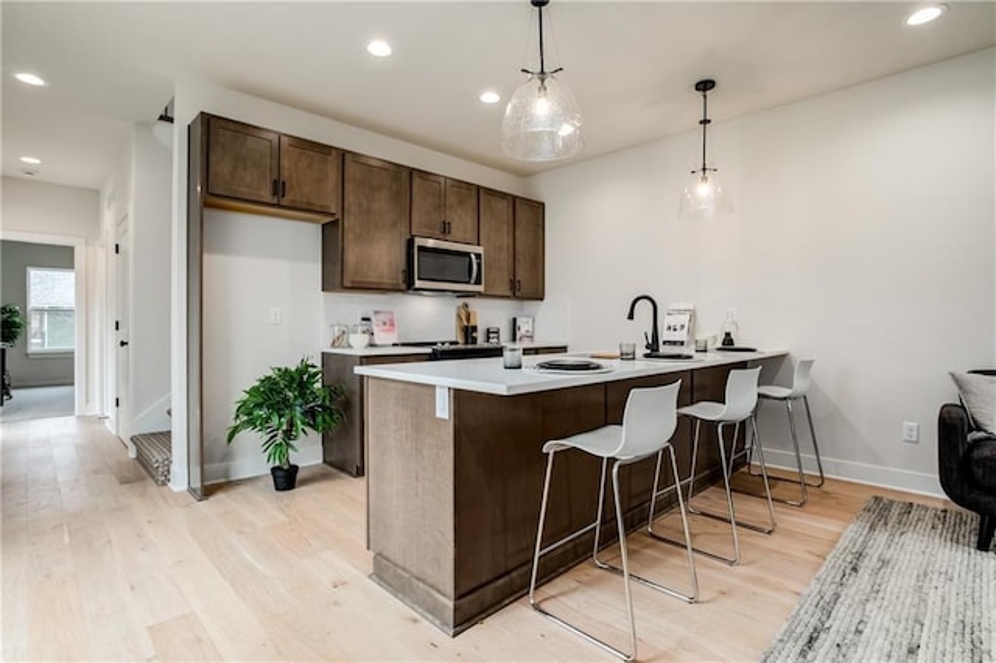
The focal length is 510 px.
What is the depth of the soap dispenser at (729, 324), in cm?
390.0
